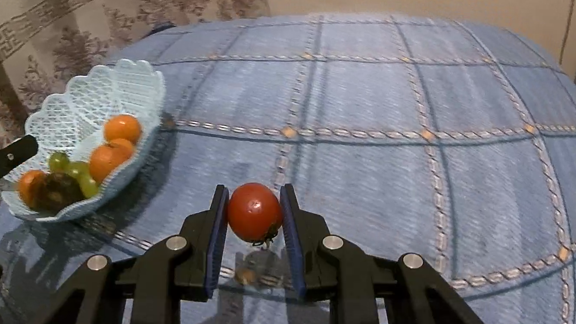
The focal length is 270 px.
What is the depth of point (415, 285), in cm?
5.1
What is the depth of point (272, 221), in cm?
10.4
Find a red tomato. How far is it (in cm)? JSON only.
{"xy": [254, 210], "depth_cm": 10.3}
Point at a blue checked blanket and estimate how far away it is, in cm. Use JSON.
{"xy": [386, 121], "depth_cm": 22.0}
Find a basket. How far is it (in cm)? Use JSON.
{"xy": [93, 98], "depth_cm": 29.9}
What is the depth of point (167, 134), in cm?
26.3
